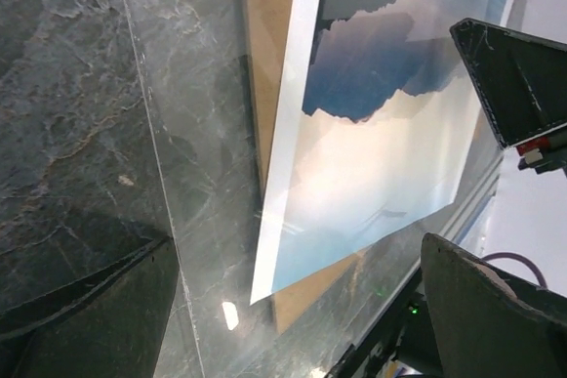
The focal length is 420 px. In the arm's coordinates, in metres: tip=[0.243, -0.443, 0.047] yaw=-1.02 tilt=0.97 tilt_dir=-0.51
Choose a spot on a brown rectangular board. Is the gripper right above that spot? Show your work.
Brown rectangular board: at (268, 30)
Spot straight below the gripper: (224, 214)
Error right in the picture ≈ 0.022 m
Error up in the picture ≈ 0.069 m
Picture right, in the arm's axes = (cos(yaw), sin(yaw)) = (cos(-1.02), sin(-1.02)) = (0.523, -0.852)
Picture up, in the arm's axes = (-sin(yaw), cos(yaw)) = (0.852, 0.523)
Move = error right * picture right + error up * picture up = 0.022 * (0.523, -0.852) + 0.069 * (0.852, 0.523) = (0.070, 0.017) m
Target = tip + move = (0.243, -0.443) + (0.070, 0.017) = (0.313, -0.426) m
Length of the move = sqrt(0.070^2 + 0.017^2) = 0.072 m
Lined up (within 0.02 m)? 0.072 >= 0.02, so no
